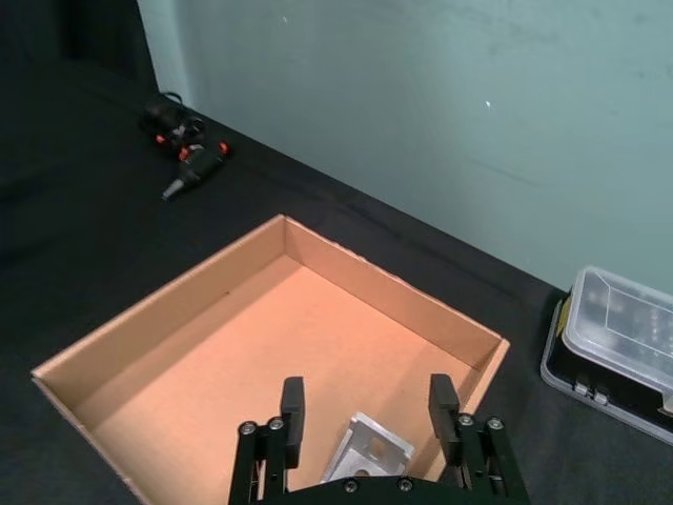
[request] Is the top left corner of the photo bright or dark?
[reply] Very dark
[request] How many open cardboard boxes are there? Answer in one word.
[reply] One
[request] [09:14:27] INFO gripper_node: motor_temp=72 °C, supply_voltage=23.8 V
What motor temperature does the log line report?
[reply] 72 °C
[request] Work out how much farther the box at 158,317 lies from the camera than the spot at 366,448 does. No need to be exact.
[reply] 2 inches
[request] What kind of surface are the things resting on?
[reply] They are resting on a surface covered with black cloth.
[request] Looking at this photo, what's the depth of pixel 126,91? No need to be exact.
[reply] 23 inches
[request] At what distance from the camera does pixel 225,471 appear? No need to be exact.
[reply] 9 inches
[request] Measure the box at 158,317 to the spot at 366,448, straight line. No need to be exact.
[reply] 6 inches
